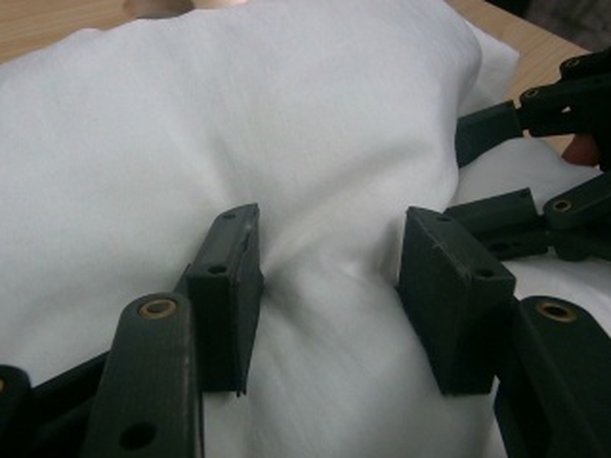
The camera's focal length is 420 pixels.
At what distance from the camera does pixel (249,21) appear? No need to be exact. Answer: around 145 mm
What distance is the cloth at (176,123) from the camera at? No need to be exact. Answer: around 122 mm
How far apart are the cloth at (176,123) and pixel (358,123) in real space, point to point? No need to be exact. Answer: around 53 mm
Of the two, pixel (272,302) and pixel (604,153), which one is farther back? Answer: pixel (604,153)
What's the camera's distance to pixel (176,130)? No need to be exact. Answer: around 121 mm
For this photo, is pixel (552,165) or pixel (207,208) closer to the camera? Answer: pixel (207,208)
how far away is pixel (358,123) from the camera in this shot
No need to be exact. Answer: around 121 mm
